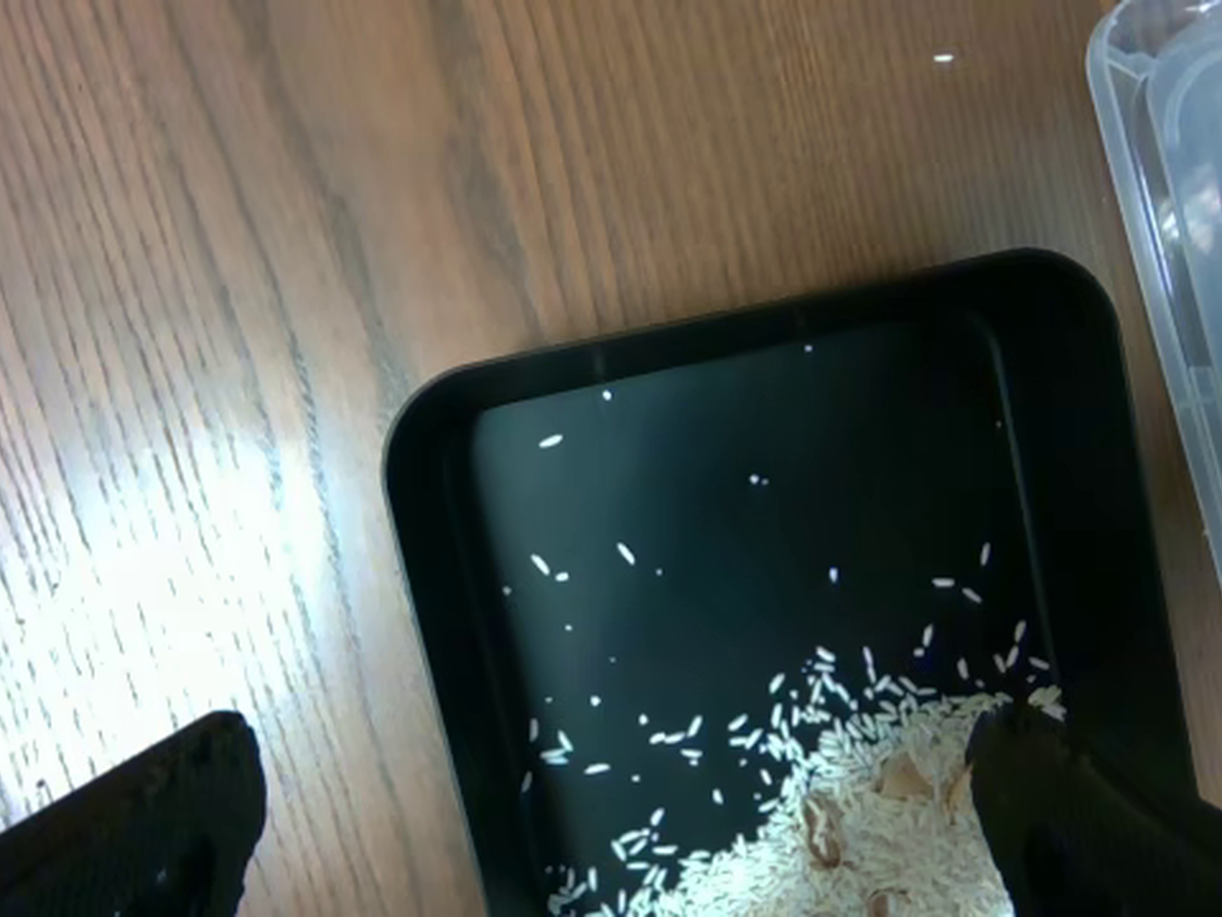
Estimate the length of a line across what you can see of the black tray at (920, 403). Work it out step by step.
Physical size ≈ 19.1 cm
Edges: (426, 647), (1147, 513)
Size in the image = √((1147 - 426)² + (647 - 513)²) = 733 px
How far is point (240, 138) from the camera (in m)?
0.224
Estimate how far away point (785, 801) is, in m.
0.243
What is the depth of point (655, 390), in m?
0.235
